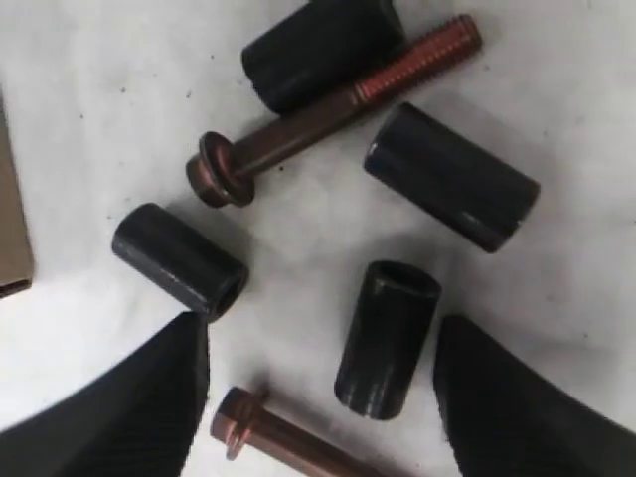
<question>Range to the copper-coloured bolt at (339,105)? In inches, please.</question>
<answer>4.4 in</answer>
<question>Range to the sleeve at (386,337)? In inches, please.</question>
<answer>4.5 in</answer>
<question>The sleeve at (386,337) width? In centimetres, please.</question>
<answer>1.7 cm</answer>
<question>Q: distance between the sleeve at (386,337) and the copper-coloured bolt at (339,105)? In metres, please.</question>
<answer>0.054 m</answer>
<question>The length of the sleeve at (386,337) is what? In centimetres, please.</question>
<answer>3.8 cm</answer>
